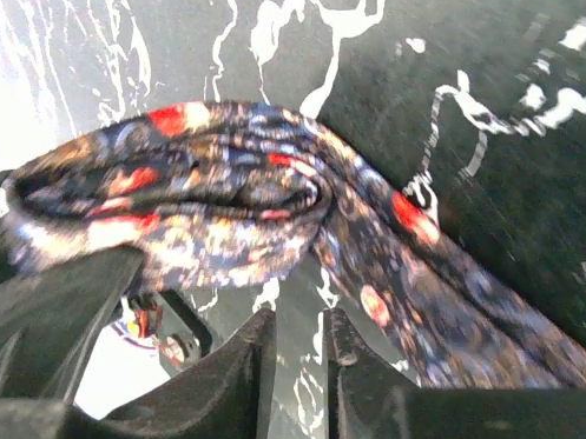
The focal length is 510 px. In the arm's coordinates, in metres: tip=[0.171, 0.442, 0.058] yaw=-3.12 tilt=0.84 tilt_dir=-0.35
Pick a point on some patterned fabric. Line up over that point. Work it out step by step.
Patterned fabric: pixel (223, 185)
Where the gripper would land: (368, 273)
Error right in the image ≈ -0.029 m
Error up in the image ≈ 0.033 m
Image right, in the arm's axes = (cos(yaw), sin(yaw)) = (cos(-3.12), sin(-3.12)) = (-1.000, -0.022)
Image up, in the arm's axes = (-sin(yaw), cos(yaw)) = (0.022, -1.000)
Move = error right * image right + error up * image up = -0.029 * (-1.000, -0.022) + 0.033 * (0.022, -1.000) = (0.030, -0.032) m
Target = tip + move = (0.171, 0.442) + (0.030, -0.032) = (0.201, 0.410) m
Length of the move = sqrt(0.030^2 + (-0.032)^2) = 0.044 m
Already lined up (within 0.02 m)? 0.044 >= 0.02, so no
